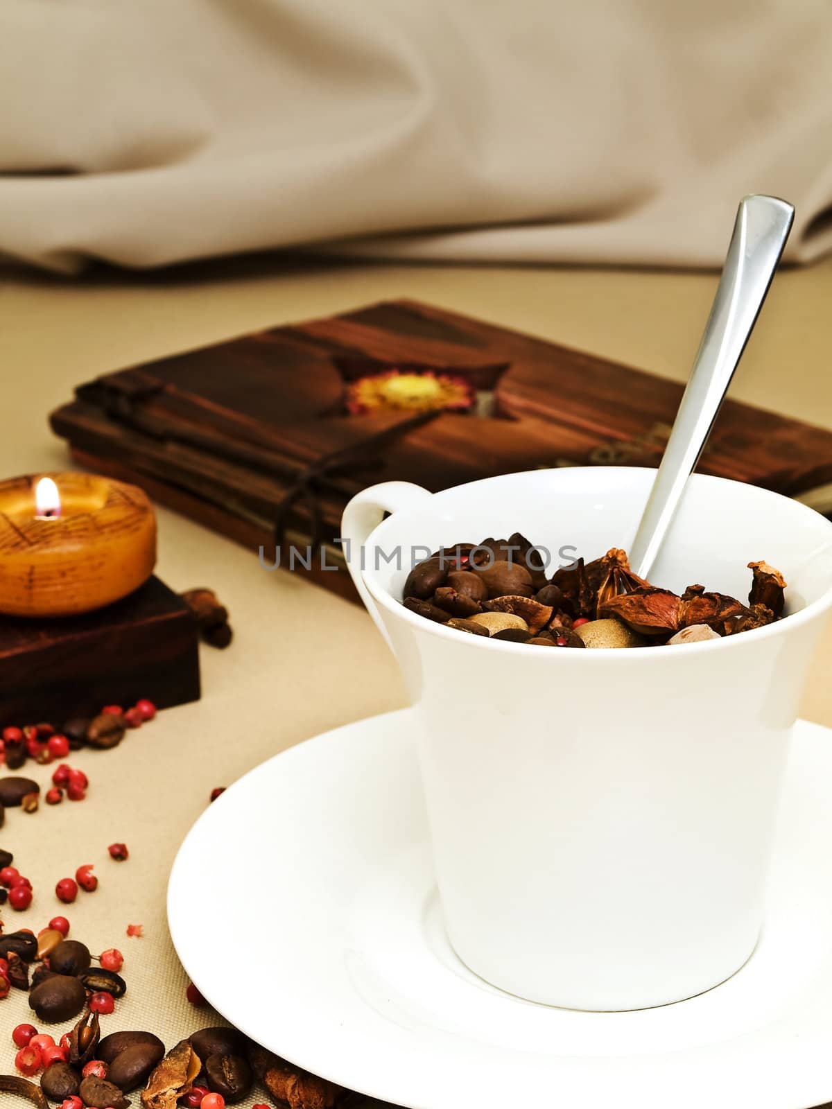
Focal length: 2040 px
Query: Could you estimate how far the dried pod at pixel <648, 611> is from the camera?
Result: Looks like 34.2 cm.
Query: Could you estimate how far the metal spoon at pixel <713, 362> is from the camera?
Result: Looks like 36.5 cm.
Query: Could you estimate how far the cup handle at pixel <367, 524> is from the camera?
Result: Looks like 37.5 cm.
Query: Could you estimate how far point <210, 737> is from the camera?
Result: Looks like 47.9 cm.
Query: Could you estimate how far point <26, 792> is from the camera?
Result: Looks like 44.3 cm.
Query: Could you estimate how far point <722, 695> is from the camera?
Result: Looks like 32.0 cm.
